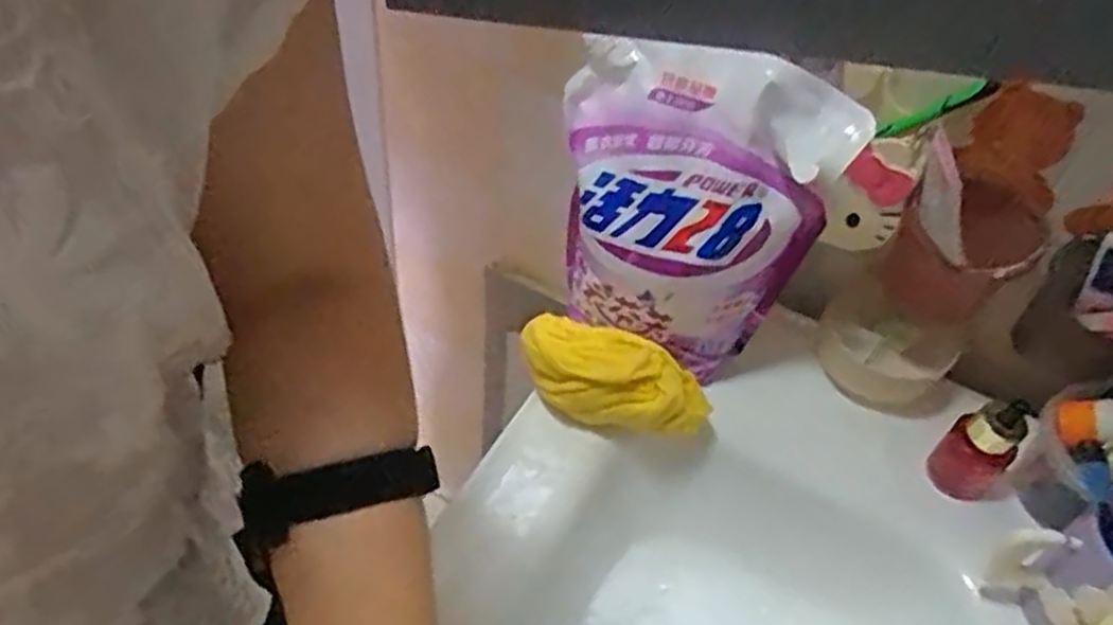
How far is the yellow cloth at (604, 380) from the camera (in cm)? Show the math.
Endpoints: (525, 362), (711, 405)
Real size ≈ 14.4 cm
Apparent size = √((711 − 525)² + (405 − 362)²) = 191 px
Focal length ≈ 820 px
Depth = focal length × real size / apparent size = 820 × 14.4 / 191 = 61.8 cm
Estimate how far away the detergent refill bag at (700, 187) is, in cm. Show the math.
Endpoints: (706, 47), (706, 382)
Real size ≈ 24.4 cm
Apparent size = 382 − 47 = 335 px
Depth = focal length × real size / apparent size = 820 × 24.4 / 335 = 59.7 cm
